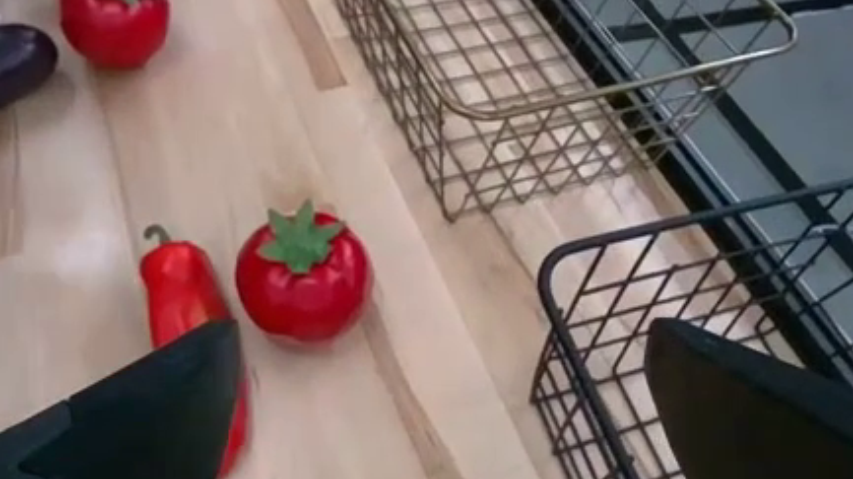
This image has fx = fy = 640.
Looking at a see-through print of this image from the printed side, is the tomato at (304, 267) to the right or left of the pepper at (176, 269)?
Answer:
right
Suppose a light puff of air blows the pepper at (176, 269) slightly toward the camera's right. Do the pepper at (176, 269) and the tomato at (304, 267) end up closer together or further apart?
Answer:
closer together
